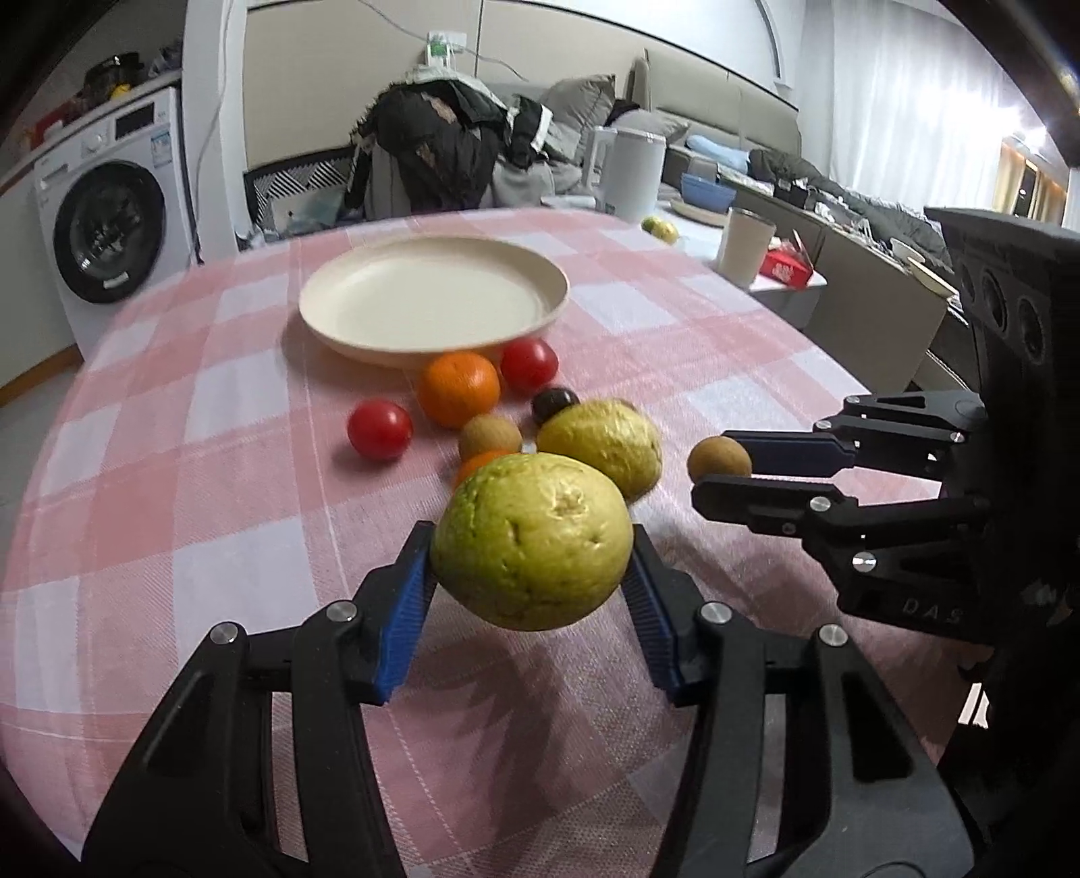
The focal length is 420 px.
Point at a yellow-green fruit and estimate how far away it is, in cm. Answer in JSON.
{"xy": [534, 541], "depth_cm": 9.3}
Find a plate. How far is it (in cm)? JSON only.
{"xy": [403, 303], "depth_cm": 30.1}
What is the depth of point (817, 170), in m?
1.370
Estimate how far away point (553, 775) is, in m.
0.100
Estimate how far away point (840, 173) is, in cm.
208.6
